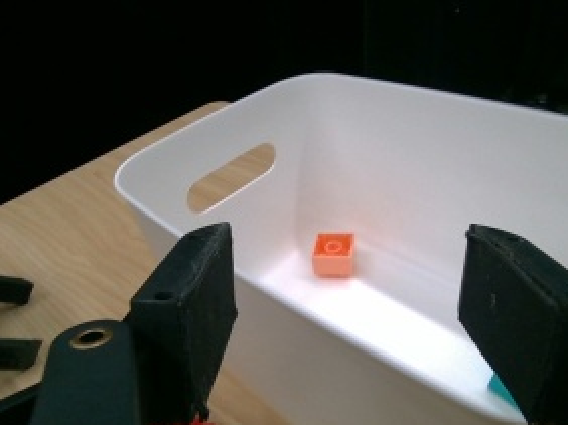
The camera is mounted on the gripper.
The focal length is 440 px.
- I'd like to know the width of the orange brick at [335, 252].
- Probably around 1.3 in.
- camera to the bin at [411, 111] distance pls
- I'd estimate 11.4 in.
